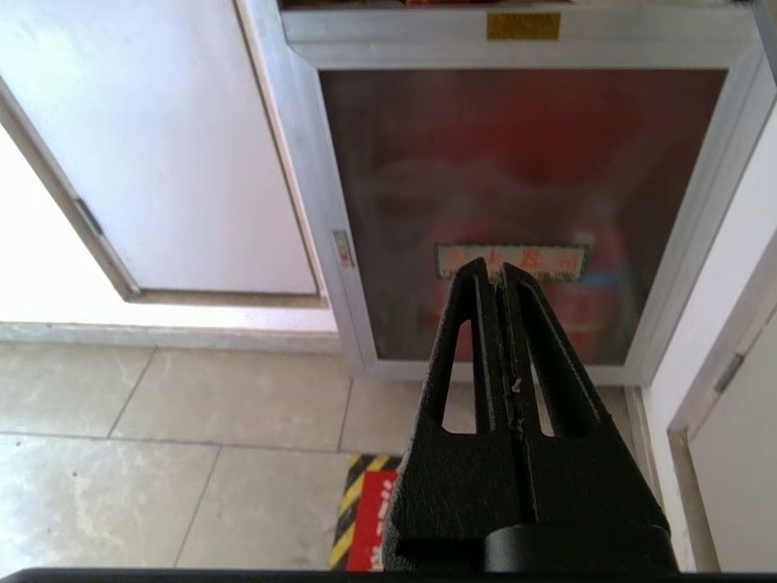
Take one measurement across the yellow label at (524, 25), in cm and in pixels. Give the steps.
True size ≈ 8.9 cm
Edges: (487, 25), (559, 25)
Apparent size = 559 - 487 = 72 px
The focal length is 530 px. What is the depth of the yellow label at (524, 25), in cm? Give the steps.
Depth = focal length × true size / apparent size = 530 × 8.9 / 72 = 65.5 cm
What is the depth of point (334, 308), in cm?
106.5
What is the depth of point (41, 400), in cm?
138.8
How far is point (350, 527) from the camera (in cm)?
114.5
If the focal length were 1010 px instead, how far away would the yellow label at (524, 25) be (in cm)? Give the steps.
Depth = focal length × true size / apparent size = 1010 × 8.9 / 72 = 124.8 cm
